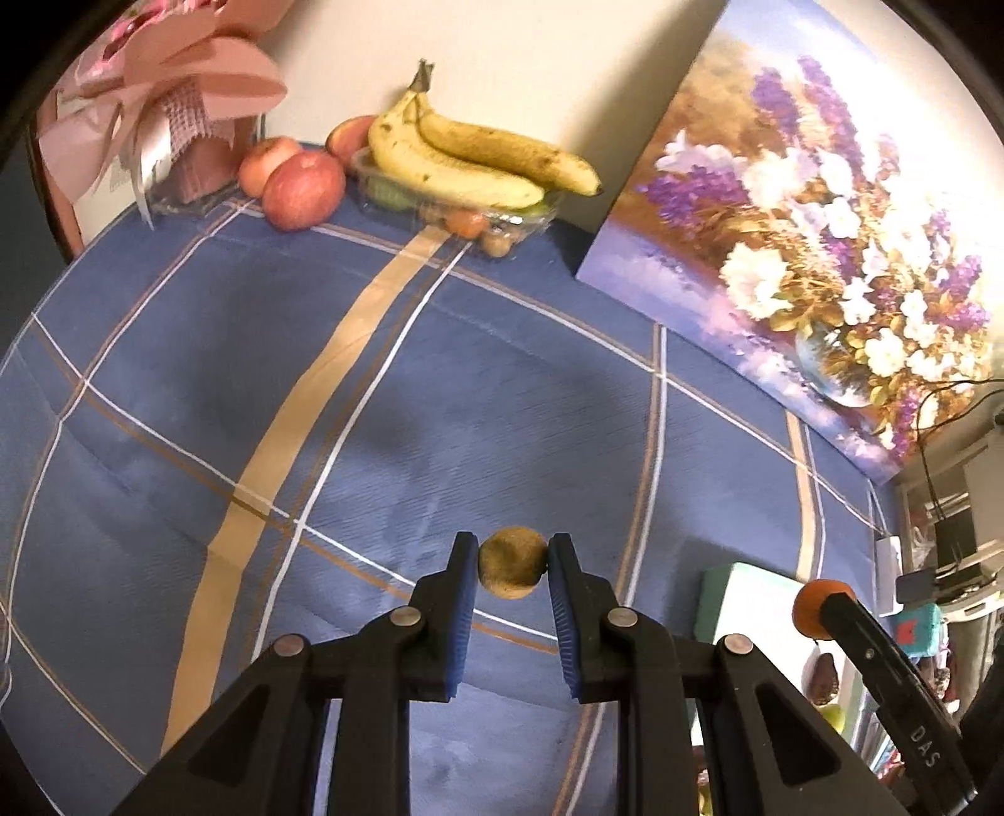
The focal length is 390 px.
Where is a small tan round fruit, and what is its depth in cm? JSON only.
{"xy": [514, 553], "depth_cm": 11.6}
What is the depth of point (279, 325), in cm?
22.6
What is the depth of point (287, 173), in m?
0.223
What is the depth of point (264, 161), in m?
0.226
